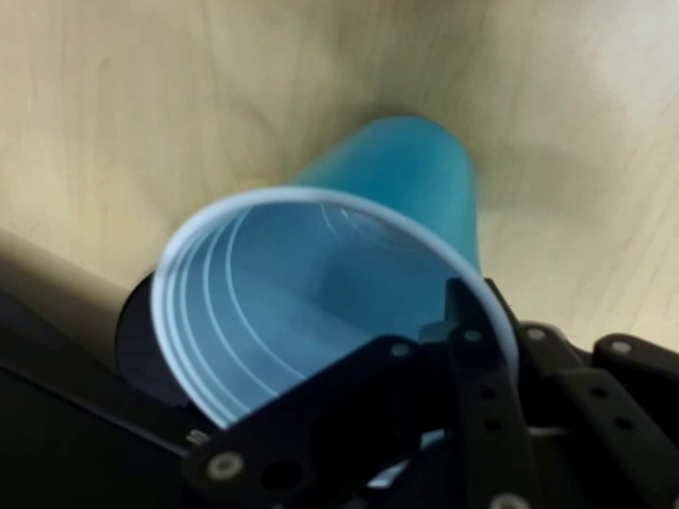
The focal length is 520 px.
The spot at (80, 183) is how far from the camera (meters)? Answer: about 0.315 meters
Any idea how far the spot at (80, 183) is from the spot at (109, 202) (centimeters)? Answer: about 1.9 centimeters
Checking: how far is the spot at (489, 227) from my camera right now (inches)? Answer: about 10.0 inches
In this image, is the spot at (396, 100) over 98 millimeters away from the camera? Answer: yes
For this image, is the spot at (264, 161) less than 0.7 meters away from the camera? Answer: yes
